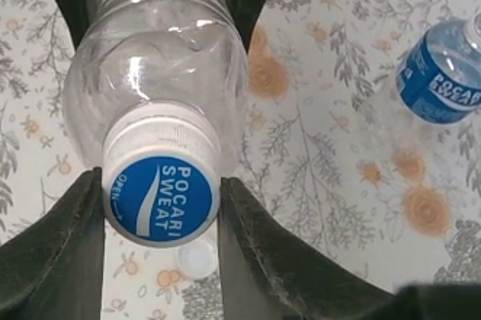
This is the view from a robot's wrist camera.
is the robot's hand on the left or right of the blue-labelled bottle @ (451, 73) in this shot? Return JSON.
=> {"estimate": "left"}
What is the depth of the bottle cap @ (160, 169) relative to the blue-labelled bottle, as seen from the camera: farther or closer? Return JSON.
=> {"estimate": "closer"}
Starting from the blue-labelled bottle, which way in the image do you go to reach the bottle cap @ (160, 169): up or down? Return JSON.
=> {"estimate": "down"}
